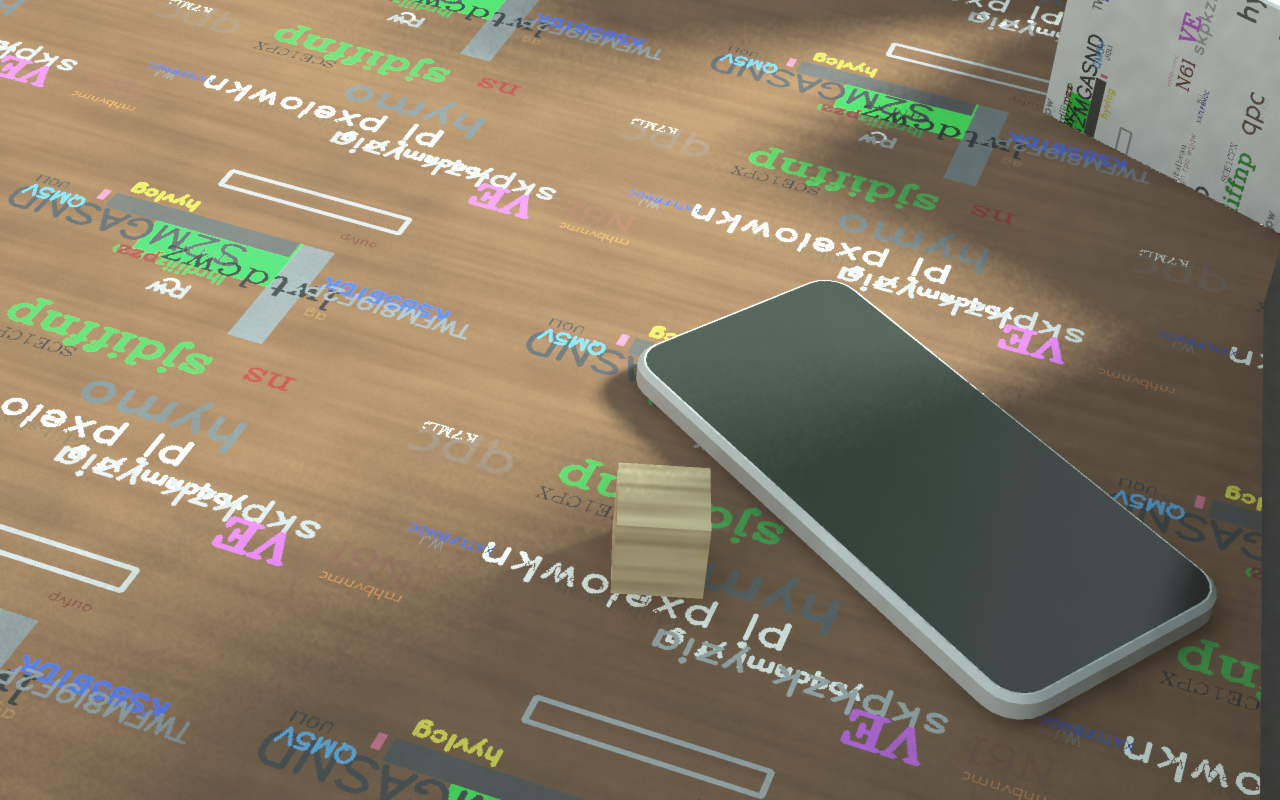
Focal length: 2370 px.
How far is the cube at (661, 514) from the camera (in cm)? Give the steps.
Real size ≈ 3.0 cm
Edges: (657, 595), (665, 466)
Size in pixels = √((665 − 657)² + (595 − 466)²) = 129 px
Distance from the camera = focal length × real size ÷ size in pixels = 2370 × 3.0 ÷ 129 = 55.1 cm
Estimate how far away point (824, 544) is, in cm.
56.5
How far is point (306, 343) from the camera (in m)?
0.62
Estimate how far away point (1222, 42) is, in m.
0.68
